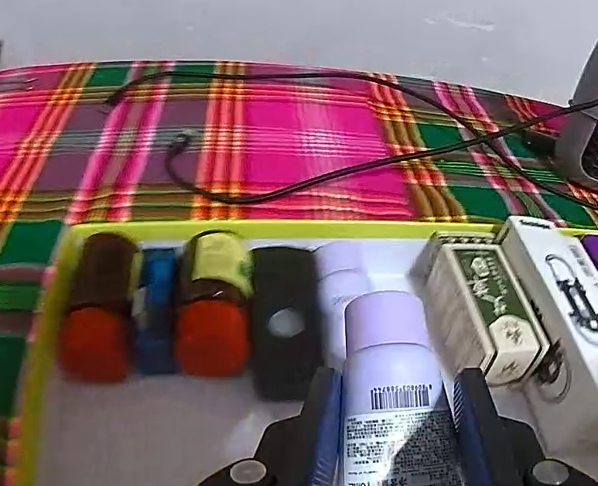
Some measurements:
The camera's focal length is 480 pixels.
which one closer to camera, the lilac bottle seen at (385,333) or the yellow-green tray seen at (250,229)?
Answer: the lilac bottle
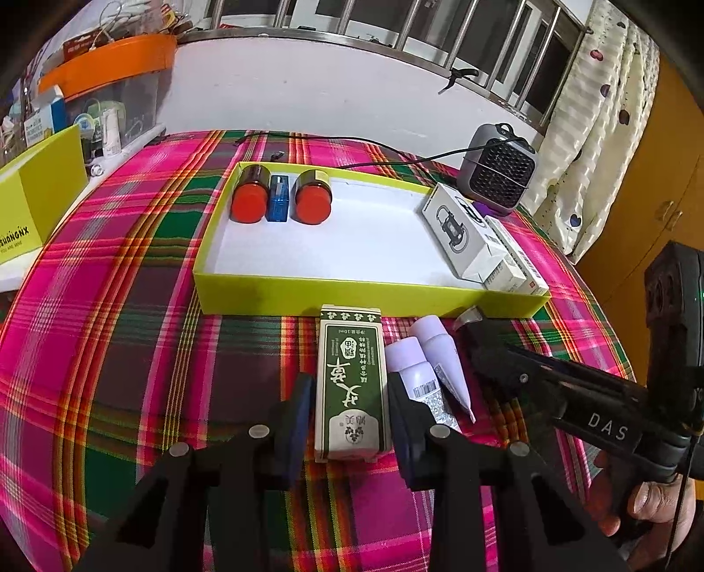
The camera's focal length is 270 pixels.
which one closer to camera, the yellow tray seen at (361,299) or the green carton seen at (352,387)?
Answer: the green carton
